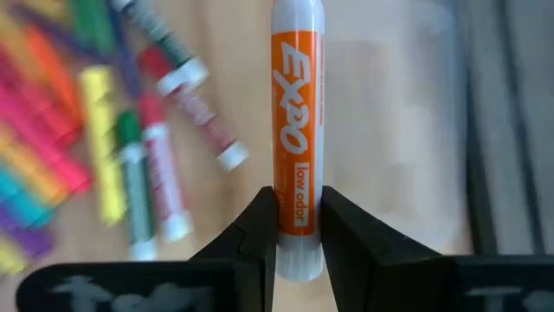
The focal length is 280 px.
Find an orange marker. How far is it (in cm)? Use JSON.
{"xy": [64, 86], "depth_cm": 21.4}
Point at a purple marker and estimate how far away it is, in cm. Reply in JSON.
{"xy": [35, 239], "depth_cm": 21.0}
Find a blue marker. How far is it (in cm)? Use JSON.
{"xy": [29, 212], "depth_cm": 20.8}
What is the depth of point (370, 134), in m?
0.271
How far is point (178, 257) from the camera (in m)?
0.238
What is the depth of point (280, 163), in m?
0.091
